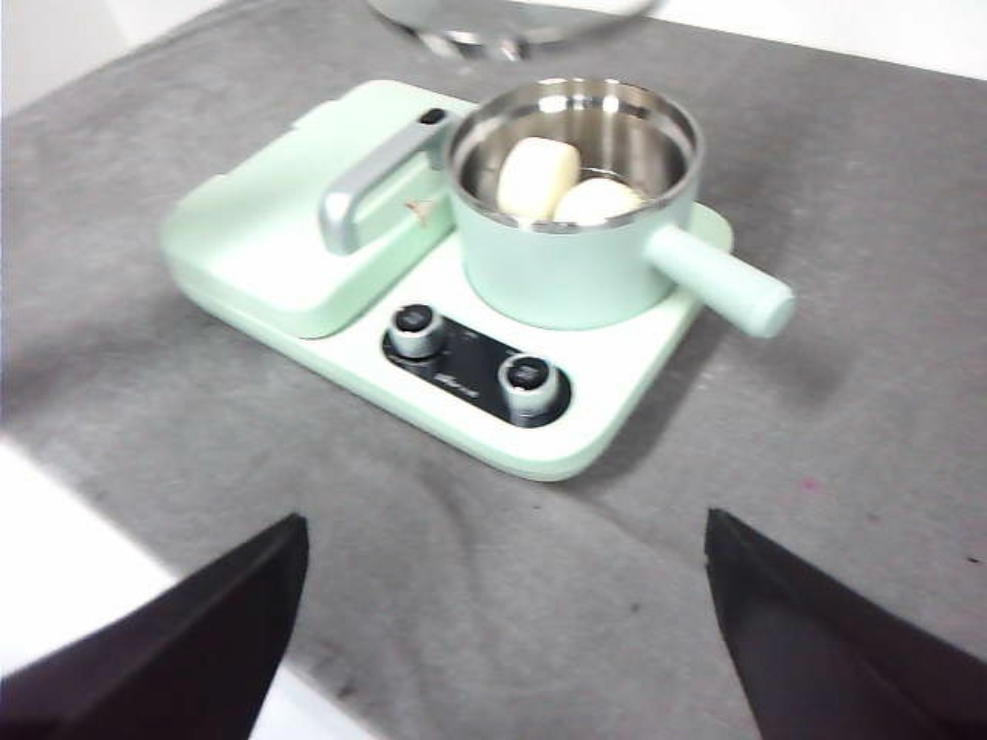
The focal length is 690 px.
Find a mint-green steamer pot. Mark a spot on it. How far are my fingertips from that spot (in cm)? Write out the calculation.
Where the fingertips would meet: at (511, 534), depth: about 12.3 cm
Mint-green steamer pot: at (546, 273), depth: about 40.8 cm
Ahead = object depth - fingertip depth = 40.8 - 12.3 = 28.5 cm
Right of the fingertips: about 2.3 cm
Down from the fingertips: about -8.5 cm
Distance = sqrt(ahead^2 + right^2 + down^2) = sqrt(28.5^2 + 2.3^2 + (-8.5)^2) = 29.8 cm
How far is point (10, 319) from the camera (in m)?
0.580
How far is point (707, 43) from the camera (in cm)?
78.1
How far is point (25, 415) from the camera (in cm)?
51.1
